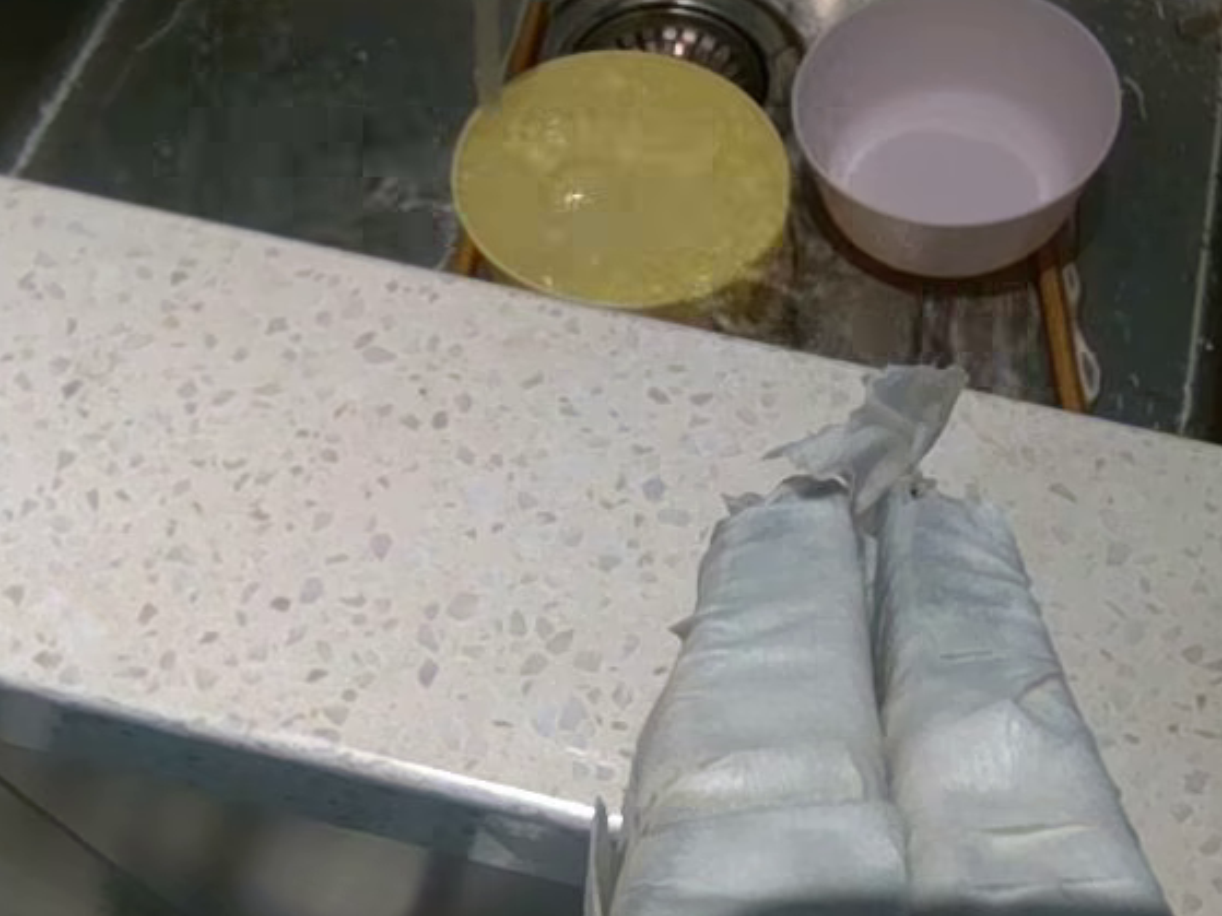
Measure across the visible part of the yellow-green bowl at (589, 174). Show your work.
True span ~ 12.2 cm
Edge pixels: (455, 156), (789, 201)
Span in the image = sqrt((789 - 455)**2 + (201 - 156)**2) = 337 px
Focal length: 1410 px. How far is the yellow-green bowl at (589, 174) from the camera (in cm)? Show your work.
Distance from the camera = focal length * true span / span in the image = 1410 * 12.2 / 337 = 51.0 cm
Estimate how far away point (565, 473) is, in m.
0.254
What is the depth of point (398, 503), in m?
0.250
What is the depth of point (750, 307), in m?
0.531
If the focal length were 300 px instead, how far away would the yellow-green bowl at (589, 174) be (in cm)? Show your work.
Distance from the camera = focal length * true span / span in the image = 300 * 12.2 / 337 = 10.9 cm
